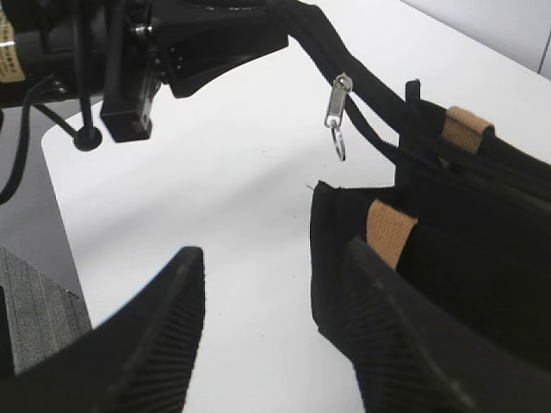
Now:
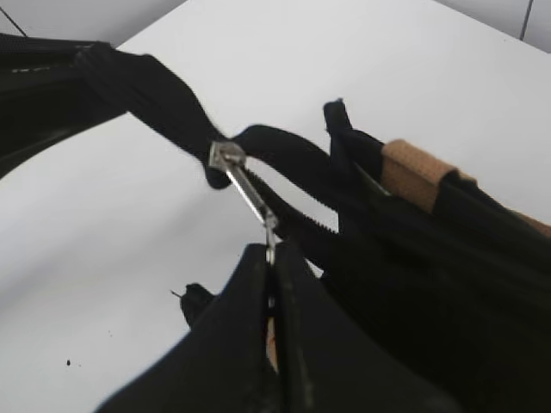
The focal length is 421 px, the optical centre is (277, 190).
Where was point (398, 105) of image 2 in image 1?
hidden
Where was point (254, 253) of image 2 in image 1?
on the gripper
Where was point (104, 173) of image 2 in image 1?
[193, 148]
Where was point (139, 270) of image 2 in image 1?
[221, 221]
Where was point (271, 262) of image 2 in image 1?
on the gripper
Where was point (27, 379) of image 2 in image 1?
[126, 295]
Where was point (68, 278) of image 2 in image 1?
[162, 223]
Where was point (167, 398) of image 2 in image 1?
on the gripper
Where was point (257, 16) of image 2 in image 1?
hidden
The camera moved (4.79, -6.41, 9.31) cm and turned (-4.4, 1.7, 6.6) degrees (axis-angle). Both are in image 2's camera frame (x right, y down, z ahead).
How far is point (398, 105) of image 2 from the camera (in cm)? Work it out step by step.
Same point in image 1: hidden, so can't triangulate
Depth: about 38.3 cm
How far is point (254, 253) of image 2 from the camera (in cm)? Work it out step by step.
Same point in image 1: it moves with the camera, so can't triangulate
Depth: about 11.0 cm
